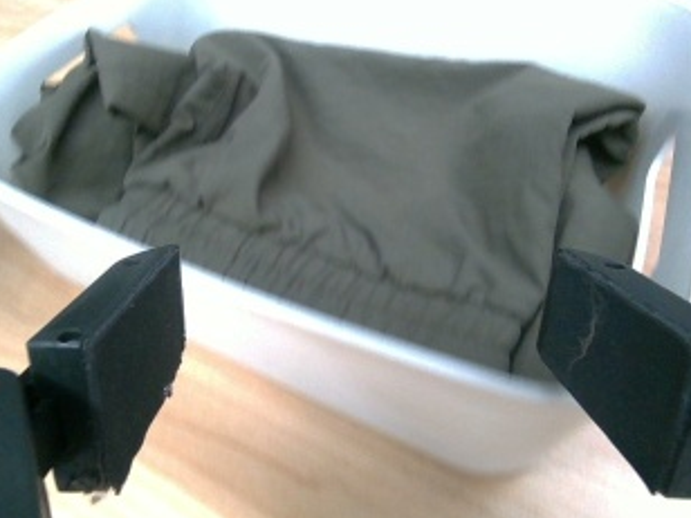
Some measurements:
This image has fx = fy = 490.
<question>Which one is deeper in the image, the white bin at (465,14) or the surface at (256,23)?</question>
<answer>the surface at (256,23)</answer>
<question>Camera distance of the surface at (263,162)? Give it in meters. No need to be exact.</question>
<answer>0.23 meters</answer>
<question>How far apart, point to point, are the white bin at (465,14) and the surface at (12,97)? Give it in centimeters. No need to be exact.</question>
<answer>22 centimeters</answer>
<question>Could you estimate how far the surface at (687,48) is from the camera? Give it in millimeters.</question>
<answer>202 millimeters</answer>
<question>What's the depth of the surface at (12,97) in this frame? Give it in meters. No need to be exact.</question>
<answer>0.21 meters</answer>
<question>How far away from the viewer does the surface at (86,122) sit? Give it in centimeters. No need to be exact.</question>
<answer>22 centimeters</answer>
